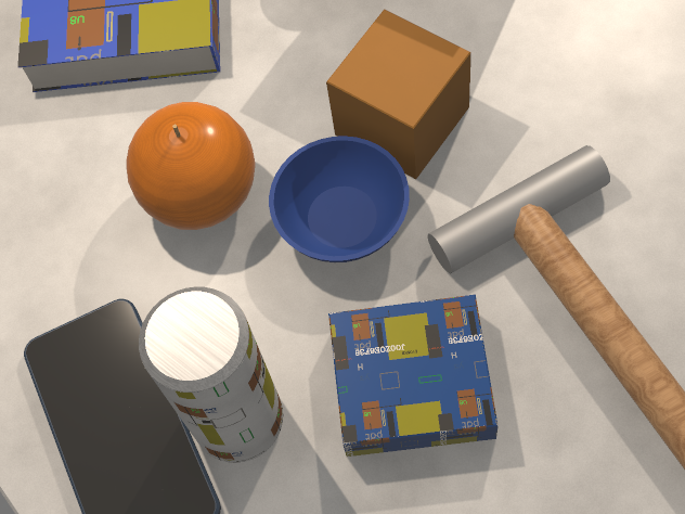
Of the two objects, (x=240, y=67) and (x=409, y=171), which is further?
(x=240, y=67)

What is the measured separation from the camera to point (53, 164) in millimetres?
736

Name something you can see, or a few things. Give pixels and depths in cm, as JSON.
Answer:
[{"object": "box", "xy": [412, 376], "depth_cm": 62.8}, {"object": "can", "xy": [212, 372], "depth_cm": 52.3}, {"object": "phone", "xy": [118, 428], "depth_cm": 64.7}, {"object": "bowl", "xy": [338, 198], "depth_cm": 70.4}]

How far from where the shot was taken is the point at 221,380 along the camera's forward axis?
1.721ft

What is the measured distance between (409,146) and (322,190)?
6.4cm

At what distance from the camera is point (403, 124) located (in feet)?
2.155

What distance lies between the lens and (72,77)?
75.3 centimetres

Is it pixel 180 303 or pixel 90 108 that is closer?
pixel 180 303

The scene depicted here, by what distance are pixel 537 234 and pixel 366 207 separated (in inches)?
4.18

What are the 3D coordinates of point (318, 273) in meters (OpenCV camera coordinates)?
(-0.015, 0.010, 0.688)

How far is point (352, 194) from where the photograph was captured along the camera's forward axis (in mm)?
704

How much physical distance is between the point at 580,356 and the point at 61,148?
356mm

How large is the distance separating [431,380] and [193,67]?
10.80 inches

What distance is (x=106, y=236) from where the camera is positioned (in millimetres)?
710

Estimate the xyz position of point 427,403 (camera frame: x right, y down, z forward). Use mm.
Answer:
(46, 80, 620)

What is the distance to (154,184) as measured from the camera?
0.654m

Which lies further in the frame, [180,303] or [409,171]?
[409,171]

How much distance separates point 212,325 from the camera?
533mm
